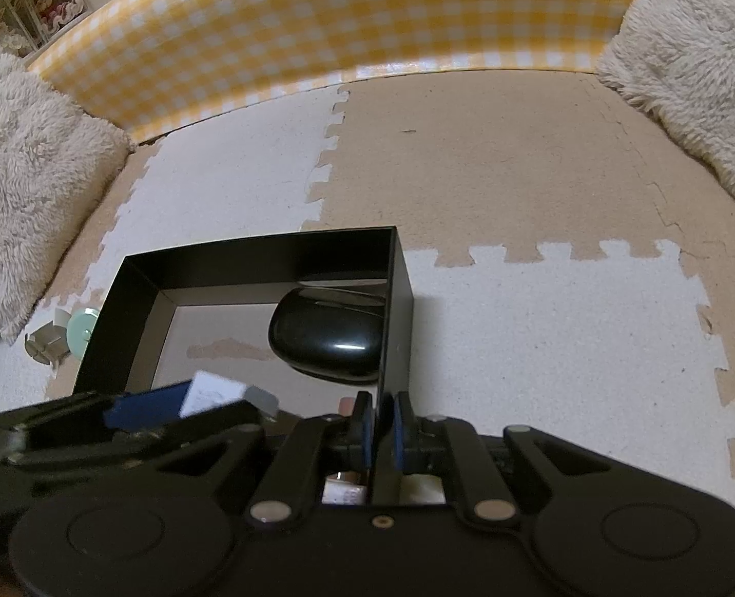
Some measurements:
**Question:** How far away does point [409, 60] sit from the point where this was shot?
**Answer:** It's roughly 0.393 m from the lens.

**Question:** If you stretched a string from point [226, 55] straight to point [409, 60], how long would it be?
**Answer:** I'd say 0.225 m.

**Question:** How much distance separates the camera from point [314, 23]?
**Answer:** 0.343 m, roughly.

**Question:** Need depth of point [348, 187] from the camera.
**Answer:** It's roughly 0.310 m from the lens.

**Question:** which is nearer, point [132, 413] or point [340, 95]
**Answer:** Should be point [132, 413].

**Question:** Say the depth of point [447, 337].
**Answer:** Looks like 0.221 m.

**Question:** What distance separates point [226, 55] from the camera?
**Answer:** It's 0.379 m away.

